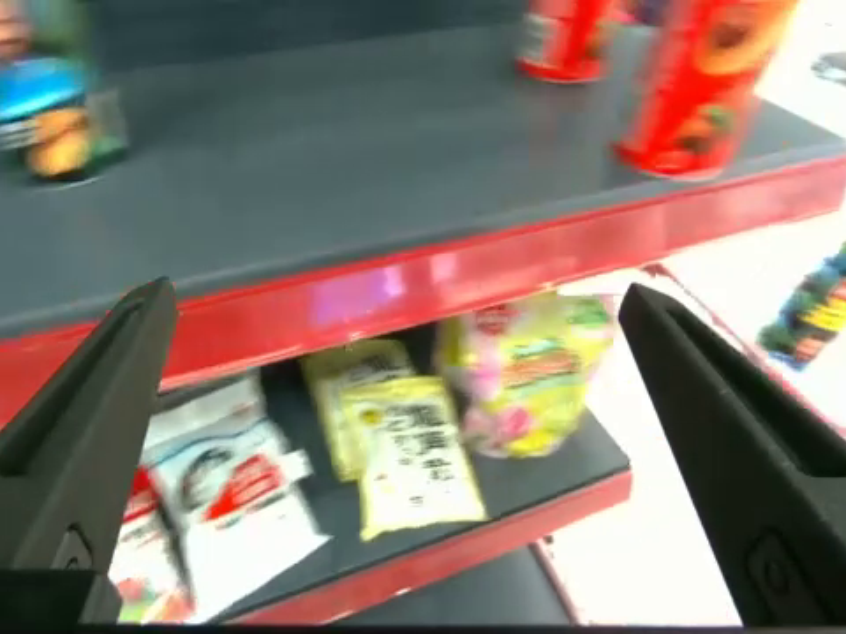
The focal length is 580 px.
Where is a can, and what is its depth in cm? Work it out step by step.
Position in the image: (721, 34)
Edges: (650, 58), (757, 100)
Size in the image = sqrt((757 - 650)^2 + (100 - 58)^2) = 115 px
Real size: about 6.2 cm
Distance = focal length * real size / size in the image = 580 * 6.2 / 115 = 31.3 cm
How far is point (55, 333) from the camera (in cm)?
25.6
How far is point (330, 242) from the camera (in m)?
0.293
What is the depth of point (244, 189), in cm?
33.3
